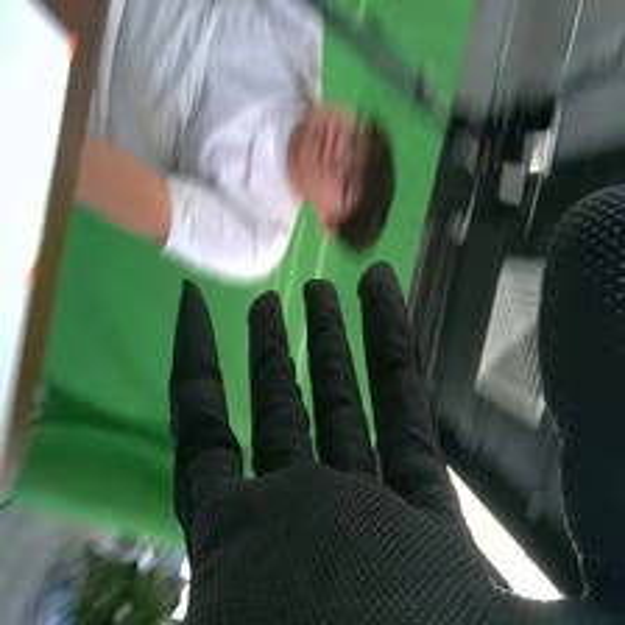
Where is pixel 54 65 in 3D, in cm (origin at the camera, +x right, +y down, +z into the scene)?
(-26.6, -14.0, 31.8)

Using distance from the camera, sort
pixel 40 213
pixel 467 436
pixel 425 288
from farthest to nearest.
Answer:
pixel 425 288 > pixel 467 436 > pixel 40 213

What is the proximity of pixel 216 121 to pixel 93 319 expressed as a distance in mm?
899

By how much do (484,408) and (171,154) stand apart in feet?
6.492

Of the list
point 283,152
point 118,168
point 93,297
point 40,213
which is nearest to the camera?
point 40,213

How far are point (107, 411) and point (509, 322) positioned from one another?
2142mm

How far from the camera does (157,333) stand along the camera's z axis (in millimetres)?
1321

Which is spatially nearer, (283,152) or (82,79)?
(82,79)

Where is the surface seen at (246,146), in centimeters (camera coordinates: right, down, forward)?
(-16.7, -22.4, 76.5)

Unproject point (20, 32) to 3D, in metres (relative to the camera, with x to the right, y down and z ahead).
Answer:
(-0.254, -0.135, 0.271)

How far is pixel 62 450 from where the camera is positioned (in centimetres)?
129.0

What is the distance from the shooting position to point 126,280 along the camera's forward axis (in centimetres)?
126.4

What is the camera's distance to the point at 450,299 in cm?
245.3

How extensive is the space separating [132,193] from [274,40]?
1.266ft

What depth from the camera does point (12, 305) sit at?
33.0 centimetres

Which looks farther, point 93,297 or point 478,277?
point 478,277

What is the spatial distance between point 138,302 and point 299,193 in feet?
2.797

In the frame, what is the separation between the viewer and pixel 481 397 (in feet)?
6.676

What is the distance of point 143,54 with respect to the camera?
0.674 m

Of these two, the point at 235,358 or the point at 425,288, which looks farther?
the point at 425,288

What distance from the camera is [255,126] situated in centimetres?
76.5

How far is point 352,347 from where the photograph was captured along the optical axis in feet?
4.702

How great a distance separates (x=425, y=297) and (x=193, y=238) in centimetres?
235.2
